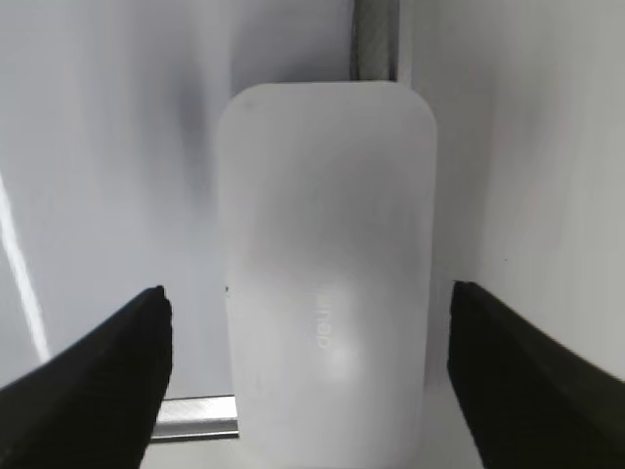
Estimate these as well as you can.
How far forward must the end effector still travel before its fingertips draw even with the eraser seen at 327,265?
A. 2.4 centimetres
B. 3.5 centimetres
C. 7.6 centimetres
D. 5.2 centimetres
A.
